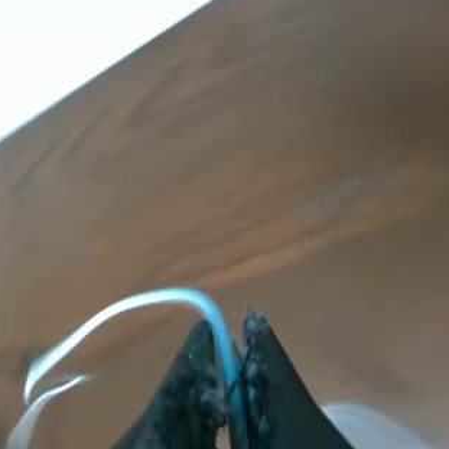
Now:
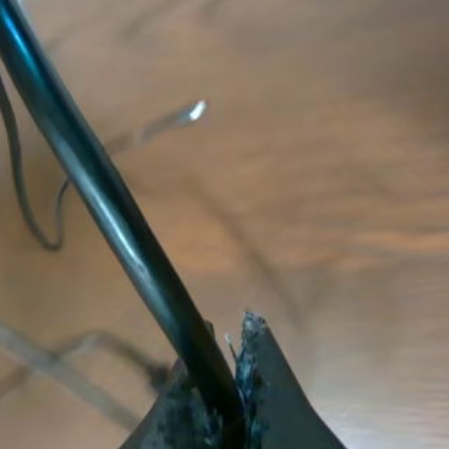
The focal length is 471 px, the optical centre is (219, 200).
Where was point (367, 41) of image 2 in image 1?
[174, 144]
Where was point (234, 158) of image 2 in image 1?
[106, 254]
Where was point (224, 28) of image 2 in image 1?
[83, 162]
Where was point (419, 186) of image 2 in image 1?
[226, 234]
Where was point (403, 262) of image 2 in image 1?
[227, 290]
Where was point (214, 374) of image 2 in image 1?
on the gripper
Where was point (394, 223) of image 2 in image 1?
[216, 264]
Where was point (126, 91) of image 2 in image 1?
[25, 229]
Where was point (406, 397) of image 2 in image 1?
hidden
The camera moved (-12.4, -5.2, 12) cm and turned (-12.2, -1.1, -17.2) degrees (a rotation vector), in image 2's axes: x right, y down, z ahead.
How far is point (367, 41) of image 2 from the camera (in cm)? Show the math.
Same point in image 1: (174, 144)
Lens distortion: small
Without the rotation = (174, 144) rotated by (12.2, 1.1, 17.2) degrees = (216, 29)
Shift in x = 216 - 367 = -151 px
Pixels from centre = 216 - 219 = -3 px
Depth = (focal length * move right - pixels from centre * move ahead) / shift = (471 * (-12.4) - (-3) * 12) / (-151) = (-5840.4 - (-36)) / (-151) = -5804.4 / (-151) = 38.4 cm
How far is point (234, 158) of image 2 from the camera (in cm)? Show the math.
Same point in image 1: (106, 254)
Lens distortion: small
Without the rotation = (106, 254) rotated by (12.2, 1.1, 17.2) degrees = (119, 120)
Shift in x = 119 - 234 = -115 px
Pixels from centre = 119 - 219 = -100 px
Depth = (focal length * move right - pixels from centre * move ahead) / shift = (471 * (-12.4) - (-100) * 12) / (-115) = (-5840.4 - (-1200)) / (-115) = -4640.4 / (-115) = 40.4 cm
